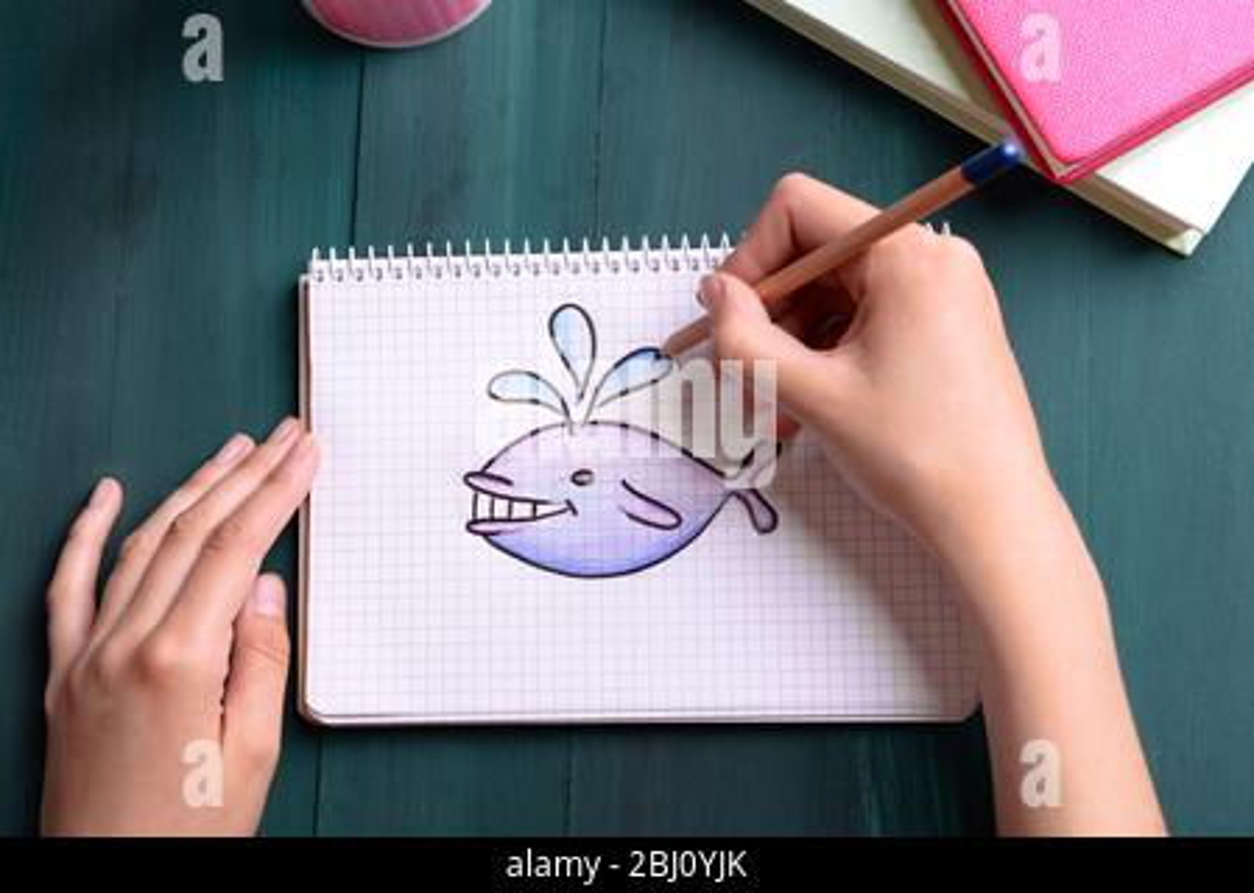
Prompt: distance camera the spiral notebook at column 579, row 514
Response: 26.2 inches from the camera.

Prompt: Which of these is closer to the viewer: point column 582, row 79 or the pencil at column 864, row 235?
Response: That's the pencil at column 864, row 235.

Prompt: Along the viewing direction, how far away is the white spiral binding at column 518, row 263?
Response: Maybe 26.8 inches.

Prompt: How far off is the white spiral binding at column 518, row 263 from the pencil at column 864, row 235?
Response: 5.3 inches

